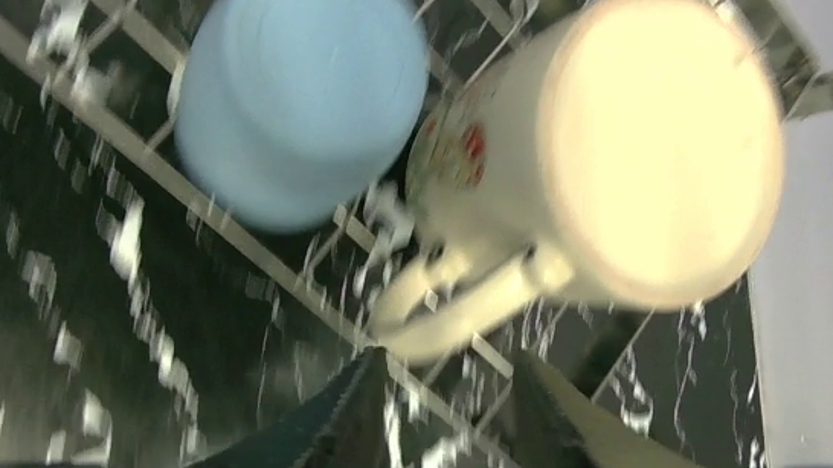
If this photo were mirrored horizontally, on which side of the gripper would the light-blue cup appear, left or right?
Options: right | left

right

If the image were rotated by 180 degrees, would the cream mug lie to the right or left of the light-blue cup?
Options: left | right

left

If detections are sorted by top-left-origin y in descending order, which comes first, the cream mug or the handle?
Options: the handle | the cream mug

the handle

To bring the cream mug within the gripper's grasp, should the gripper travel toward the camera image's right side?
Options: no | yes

yes

